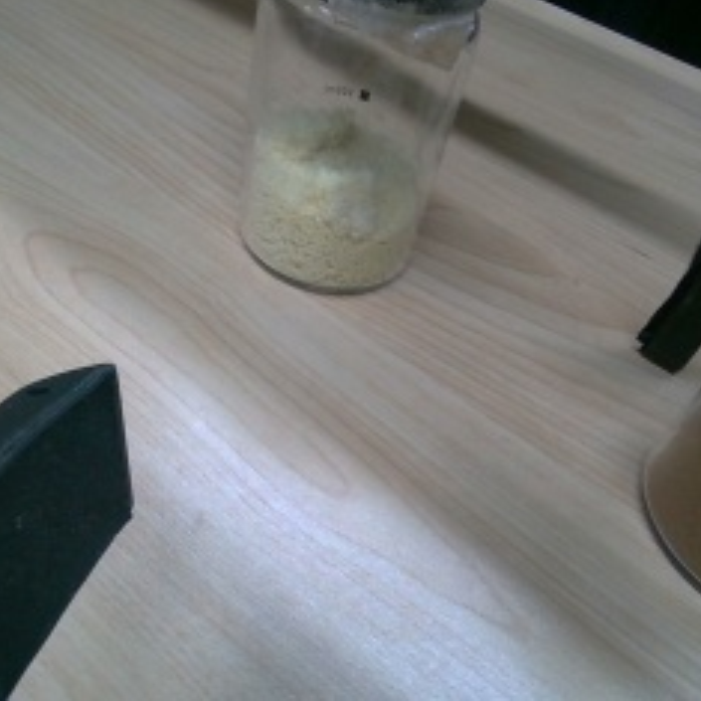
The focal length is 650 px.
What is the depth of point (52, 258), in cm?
18.9
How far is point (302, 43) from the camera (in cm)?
15.5
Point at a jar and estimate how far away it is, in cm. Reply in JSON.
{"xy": [362, 46], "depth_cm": 15.0}
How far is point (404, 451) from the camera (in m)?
0.167
